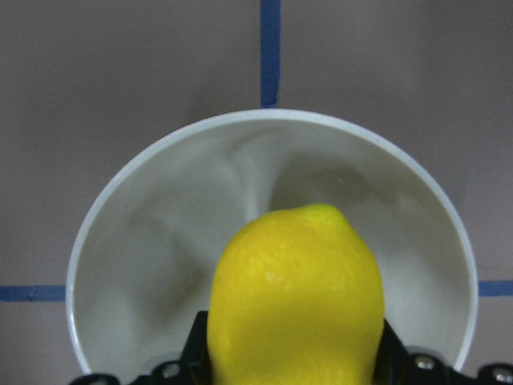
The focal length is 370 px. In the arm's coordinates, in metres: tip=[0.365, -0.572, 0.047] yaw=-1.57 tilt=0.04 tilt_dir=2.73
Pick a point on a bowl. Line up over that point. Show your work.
Bowl: pixel (155, 232)
Going straight down, the gripper lands at: (285, 326)
Error right in the picture ~ -0.060 m
Error up in the picture ~ 0.037 m
Picture right, in the arm's axes = (cos(yaw), sin(yaw)) = (cos(-1.57), sin(-1.57)) = (0.001, -1.000)
Picture up, in the arm's axes = (-sin(yaw), cos(yaw)) = (1.000, 0.001)
Move = error right * picture right + error up * picture up = -0.060 * (0.001, -1.000) + 0.037 * (1.000, 0.001) = (0.037, 0.060) m
New position = tip + move = (0.365, -0.572) + (0.037, 0.060) = (0.402, -0.512) m
Distance to move = sqrt(0.037**2 + 0.060**2) = 0.070 m
Lined up already (within 0.02 m)? 0.070 >= 0.02, so no
